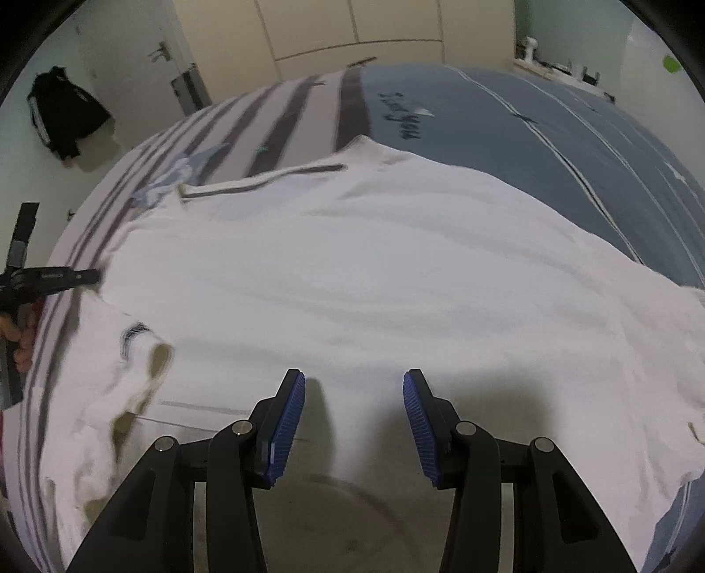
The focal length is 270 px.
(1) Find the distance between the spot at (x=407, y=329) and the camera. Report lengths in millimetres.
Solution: 131 millimetres
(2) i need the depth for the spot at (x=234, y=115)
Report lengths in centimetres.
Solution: 40.0 centimetres
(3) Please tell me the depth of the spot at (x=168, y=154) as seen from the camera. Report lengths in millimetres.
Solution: 378 millimetres
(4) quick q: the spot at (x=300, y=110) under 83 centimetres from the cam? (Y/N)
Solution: Y
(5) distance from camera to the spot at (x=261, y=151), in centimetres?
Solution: 27.6 centimetres
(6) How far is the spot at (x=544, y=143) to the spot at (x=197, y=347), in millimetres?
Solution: 409 millimetres
